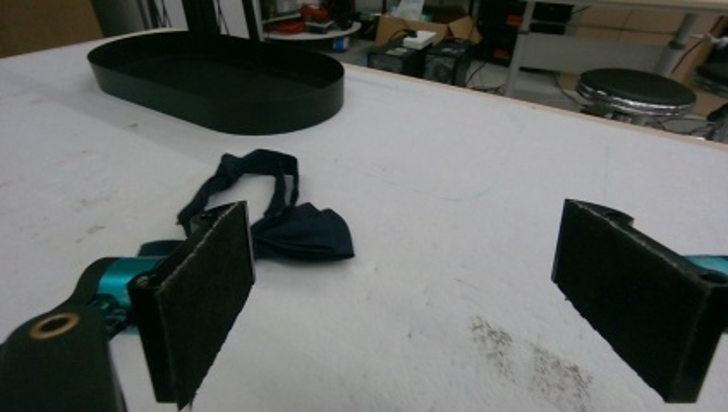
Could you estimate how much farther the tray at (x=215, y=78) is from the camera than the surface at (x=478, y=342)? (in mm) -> 260 millimeters, approximately.
